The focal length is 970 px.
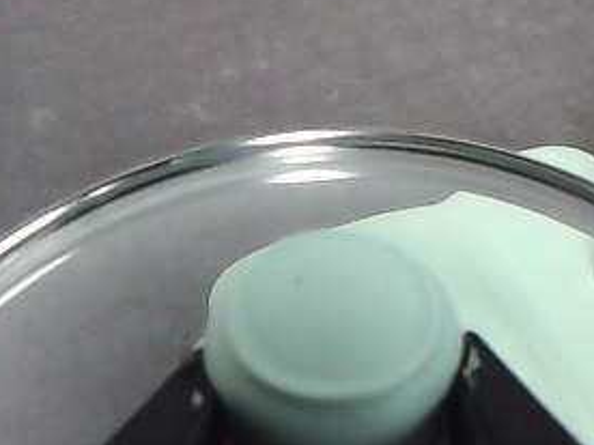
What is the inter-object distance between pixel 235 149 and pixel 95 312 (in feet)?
0.130

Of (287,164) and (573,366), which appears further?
(287,164)

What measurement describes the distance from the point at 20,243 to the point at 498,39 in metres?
0.407

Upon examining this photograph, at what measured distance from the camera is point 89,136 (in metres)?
0.511

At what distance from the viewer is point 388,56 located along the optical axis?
532mm

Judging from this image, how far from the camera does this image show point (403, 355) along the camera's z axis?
9.9cm

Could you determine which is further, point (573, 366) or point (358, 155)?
point (358, 155)

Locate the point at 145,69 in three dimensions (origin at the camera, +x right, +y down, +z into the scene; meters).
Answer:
(-0.084, -0.085, 0.538)

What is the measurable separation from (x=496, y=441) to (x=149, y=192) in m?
0.103

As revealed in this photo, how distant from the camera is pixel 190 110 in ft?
1.704

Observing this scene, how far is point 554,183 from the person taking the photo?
7.12 inches

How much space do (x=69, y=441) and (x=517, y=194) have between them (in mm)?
90

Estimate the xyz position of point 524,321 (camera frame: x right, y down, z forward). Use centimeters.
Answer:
(3.9, 1.7, 17.0)

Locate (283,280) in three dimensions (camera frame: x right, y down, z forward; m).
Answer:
(-0.001, 0.006, 0.106)

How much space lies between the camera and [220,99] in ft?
1.714

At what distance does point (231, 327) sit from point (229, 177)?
0.277 ft

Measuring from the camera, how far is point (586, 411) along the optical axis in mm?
161

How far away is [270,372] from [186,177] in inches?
3.57

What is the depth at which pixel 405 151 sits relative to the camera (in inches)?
7.35

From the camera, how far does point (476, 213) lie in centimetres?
18.1
